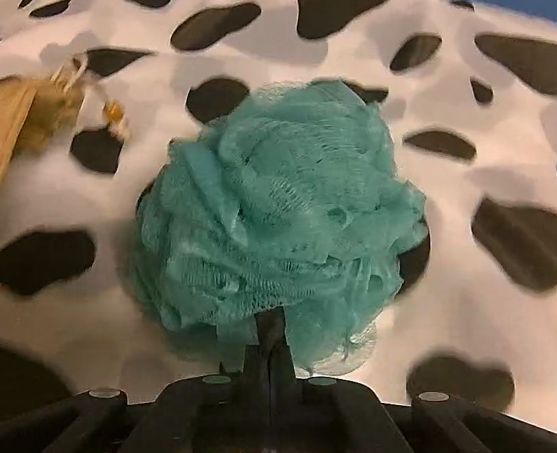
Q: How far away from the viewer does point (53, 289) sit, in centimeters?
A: 25.2cm
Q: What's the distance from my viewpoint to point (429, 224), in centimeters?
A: 28.5cm
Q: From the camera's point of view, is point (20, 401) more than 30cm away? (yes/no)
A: no
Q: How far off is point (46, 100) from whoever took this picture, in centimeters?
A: 21.5cm
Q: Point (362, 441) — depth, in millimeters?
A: 71mm
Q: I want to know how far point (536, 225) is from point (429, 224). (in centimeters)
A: 7.0cm
